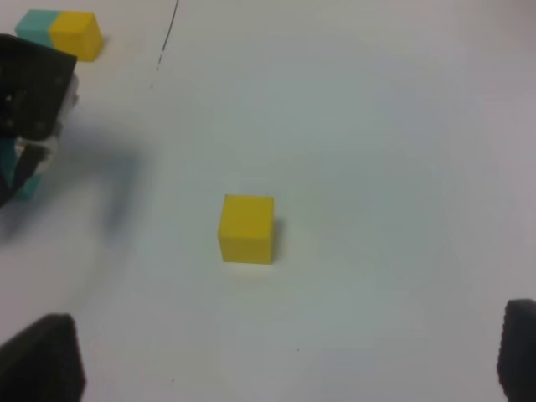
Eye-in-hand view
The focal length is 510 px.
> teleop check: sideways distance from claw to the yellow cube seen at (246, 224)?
1.2 centimeters left
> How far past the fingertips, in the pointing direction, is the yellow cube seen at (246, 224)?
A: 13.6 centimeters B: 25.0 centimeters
B
